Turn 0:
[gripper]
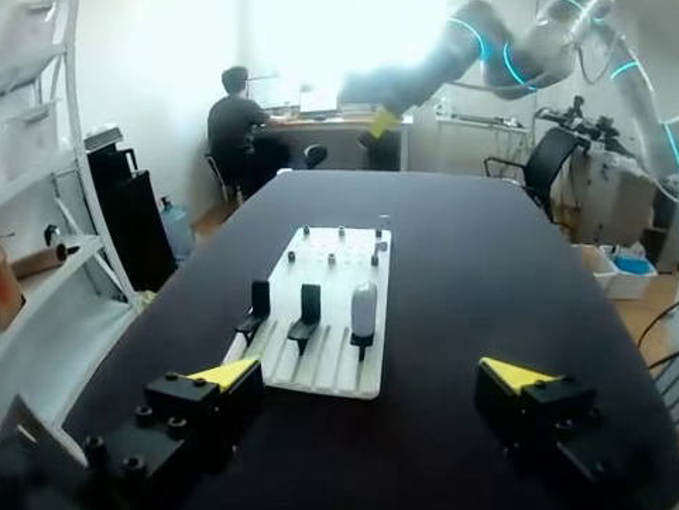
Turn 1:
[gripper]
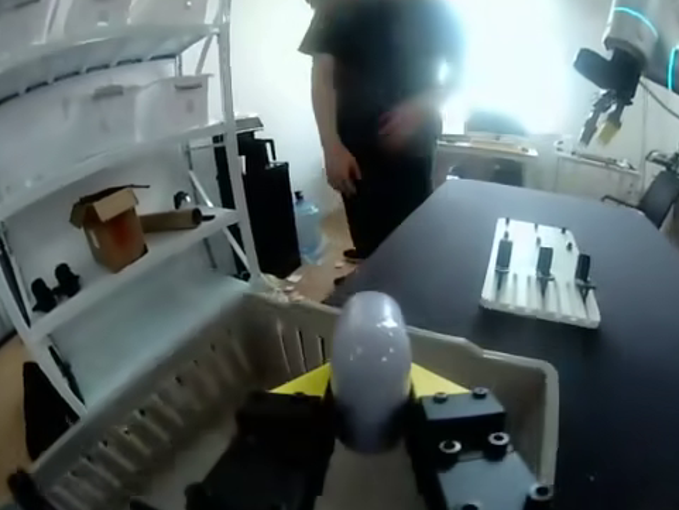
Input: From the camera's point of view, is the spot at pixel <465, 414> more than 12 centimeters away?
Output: No
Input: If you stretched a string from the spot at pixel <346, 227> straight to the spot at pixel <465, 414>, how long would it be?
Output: Around 251.3 centimeters.
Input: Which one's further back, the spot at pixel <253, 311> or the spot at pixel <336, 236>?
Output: It would be the spot at pixel <336, 236>.
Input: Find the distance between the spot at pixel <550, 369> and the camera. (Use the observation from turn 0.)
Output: 23.0 centimeters or so.
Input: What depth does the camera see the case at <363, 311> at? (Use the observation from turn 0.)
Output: Looks like 26.5 centimeters.
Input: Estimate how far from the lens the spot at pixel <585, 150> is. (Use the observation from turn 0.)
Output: It's about 138.6 centimeters away.
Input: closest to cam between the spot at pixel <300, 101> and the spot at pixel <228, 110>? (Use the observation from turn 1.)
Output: It's the spot at pixel <228, 110>.
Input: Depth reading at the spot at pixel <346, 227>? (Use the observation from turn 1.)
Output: Its depth is about 256.3 centimeters.
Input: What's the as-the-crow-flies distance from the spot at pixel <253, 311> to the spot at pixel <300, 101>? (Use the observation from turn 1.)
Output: The distance is about 239.4 centimeters.
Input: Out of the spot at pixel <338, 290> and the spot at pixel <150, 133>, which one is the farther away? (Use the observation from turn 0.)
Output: The spot at pixel <150, 133> is more distant.
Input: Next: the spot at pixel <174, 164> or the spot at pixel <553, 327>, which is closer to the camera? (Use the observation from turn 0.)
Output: The spot at pixel <553, 327> is nearer.
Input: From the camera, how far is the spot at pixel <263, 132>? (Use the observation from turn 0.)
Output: Estimated at 211.1 centimeters.
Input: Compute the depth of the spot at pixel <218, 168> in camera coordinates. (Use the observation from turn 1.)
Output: Close to 164.5 centimeters.
